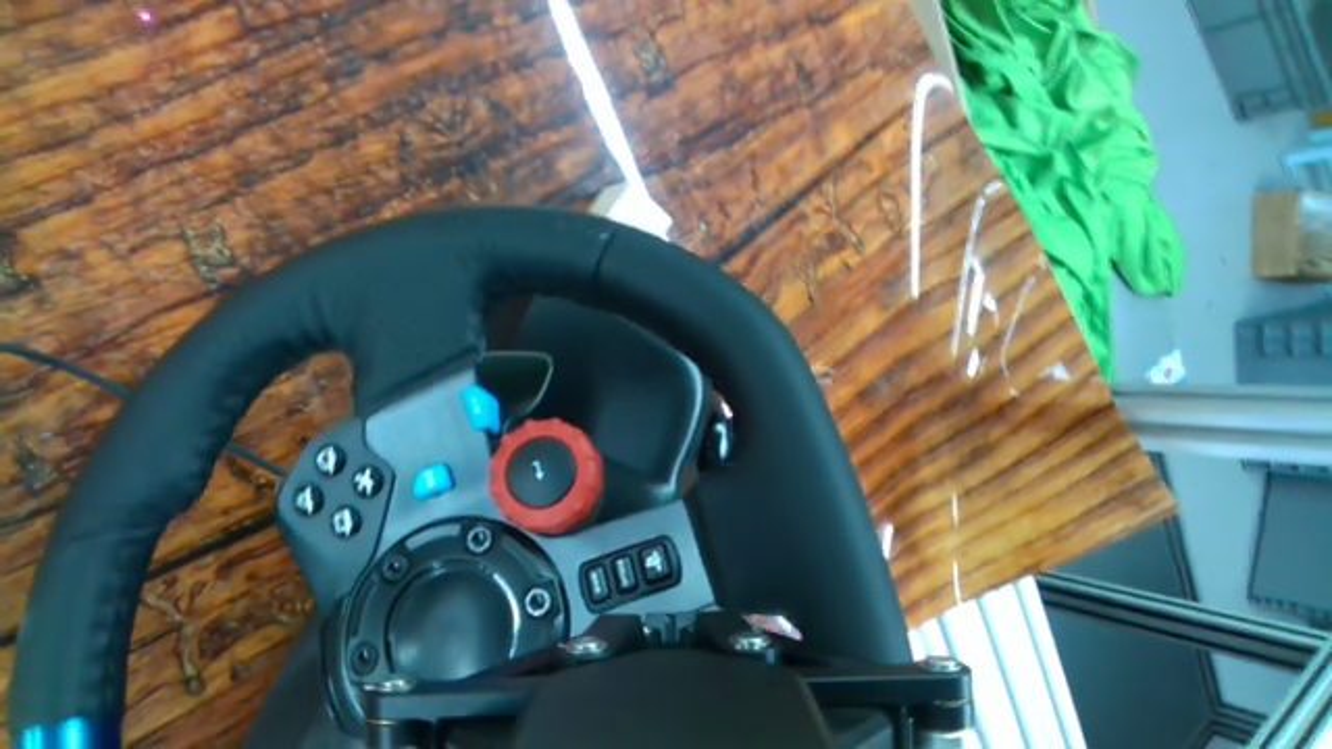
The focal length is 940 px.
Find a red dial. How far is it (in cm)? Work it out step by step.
Location: (548, 458)
Opposite edges: (490, 476), (602, 476)
Apparent size = 602 − 490 = 112 px
True size ≈ 3.5 cm
Depth = focal length × true size ÷ apparent size = 940 × 3.5 ÷ 112 = 29.4 cm
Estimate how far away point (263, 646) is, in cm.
41.3
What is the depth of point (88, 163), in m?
0.372
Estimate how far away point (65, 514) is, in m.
0.302
